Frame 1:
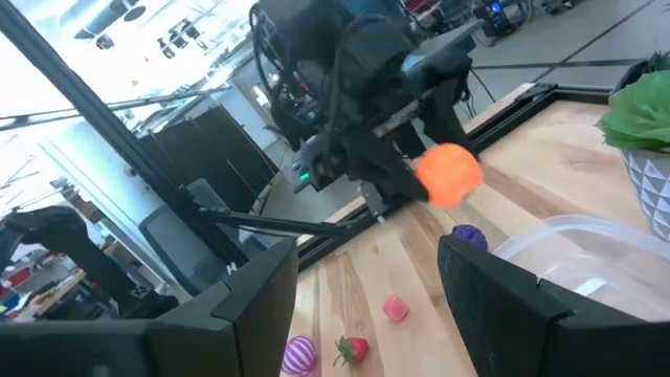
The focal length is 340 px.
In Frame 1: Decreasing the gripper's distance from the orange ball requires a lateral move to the right.
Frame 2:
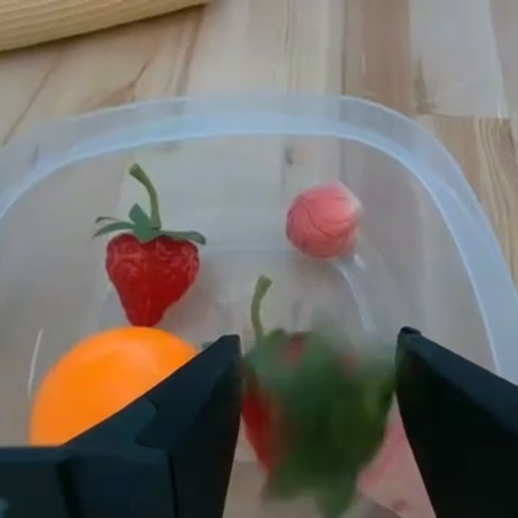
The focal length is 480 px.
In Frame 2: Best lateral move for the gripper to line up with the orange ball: left.
